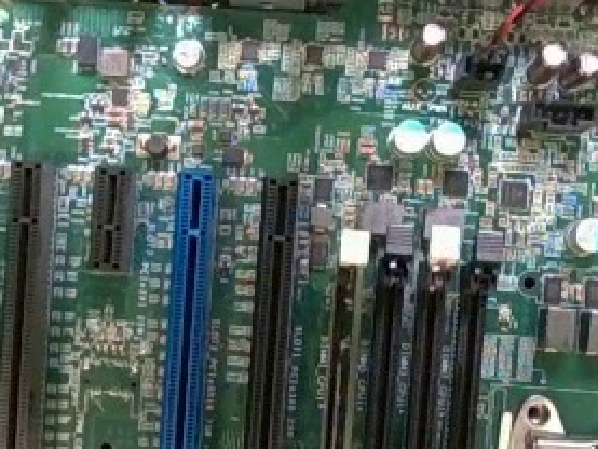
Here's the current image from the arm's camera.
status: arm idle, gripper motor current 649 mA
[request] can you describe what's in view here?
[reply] it's a close view of a green computer motherboard covered in small electronic parts. long expansion slots run down the left and middle, one blue and the others dark, with memory slots to their right. there are round silvery capacitors near the top and part of a metal bracket in the bottom right corner.
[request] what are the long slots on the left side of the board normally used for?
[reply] plugging in expansion cards
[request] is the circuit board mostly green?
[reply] yes, it's green
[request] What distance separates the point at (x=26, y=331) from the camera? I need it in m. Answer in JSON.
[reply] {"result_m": 0.202}
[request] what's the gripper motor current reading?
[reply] 649 mA
